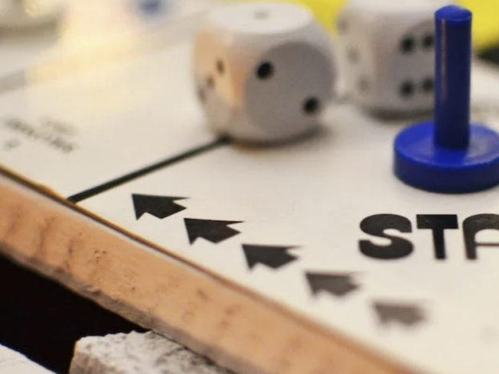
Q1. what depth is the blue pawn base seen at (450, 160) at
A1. Somewhere near 0.218 m.

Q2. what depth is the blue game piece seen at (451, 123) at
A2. Somewhere near 0.220 m.

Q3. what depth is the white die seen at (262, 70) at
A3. Somewhere near 0.227 m.

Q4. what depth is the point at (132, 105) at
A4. Somewhere near 0.248 m.

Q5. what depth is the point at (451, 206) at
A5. Somewhere near 0.214 m.

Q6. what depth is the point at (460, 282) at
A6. Somewhere near 0.196 m.

